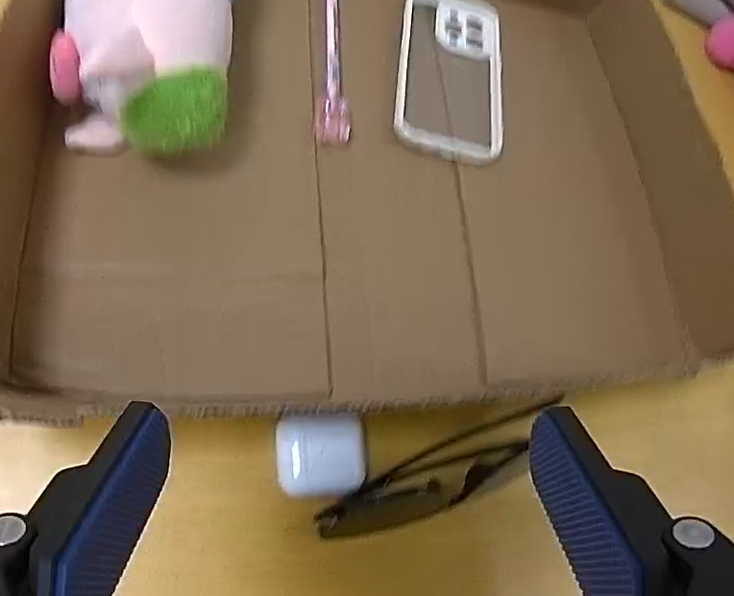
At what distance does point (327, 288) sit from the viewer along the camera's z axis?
33.0 cm

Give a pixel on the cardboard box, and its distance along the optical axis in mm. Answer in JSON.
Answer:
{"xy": [661, 86], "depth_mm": 391}

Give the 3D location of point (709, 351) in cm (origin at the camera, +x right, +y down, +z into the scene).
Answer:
(23.5, 4.2, 35.9)

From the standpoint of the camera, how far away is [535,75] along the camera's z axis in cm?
43.1

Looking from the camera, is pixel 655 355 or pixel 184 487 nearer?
pixel 184 487

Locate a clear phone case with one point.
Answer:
(450, 76)

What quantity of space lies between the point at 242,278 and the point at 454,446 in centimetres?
15.0

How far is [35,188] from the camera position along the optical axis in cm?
30.0

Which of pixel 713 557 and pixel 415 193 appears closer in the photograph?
pixel 713 557

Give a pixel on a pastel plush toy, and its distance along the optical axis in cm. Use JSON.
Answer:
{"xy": [151, 36], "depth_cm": 25.5}

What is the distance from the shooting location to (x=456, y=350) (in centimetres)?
33.8

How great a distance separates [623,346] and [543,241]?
90 mm

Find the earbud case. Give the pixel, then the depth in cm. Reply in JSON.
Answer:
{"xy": [320, 455], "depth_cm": 28.9}

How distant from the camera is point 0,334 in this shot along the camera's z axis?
0.25m

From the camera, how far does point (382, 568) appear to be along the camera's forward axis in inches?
11.49

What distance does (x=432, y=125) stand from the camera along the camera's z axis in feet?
1.26

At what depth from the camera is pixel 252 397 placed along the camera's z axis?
0.30m

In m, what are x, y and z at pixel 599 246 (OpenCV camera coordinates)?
(0.163, -0.034, 0.391)

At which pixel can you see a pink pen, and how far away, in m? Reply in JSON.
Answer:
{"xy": [333, 65], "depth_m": 0.377}

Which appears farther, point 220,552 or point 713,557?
point 220,552

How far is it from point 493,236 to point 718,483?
24.8 centimetres

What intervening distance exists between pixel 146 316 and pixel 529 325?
22.3 centimetres
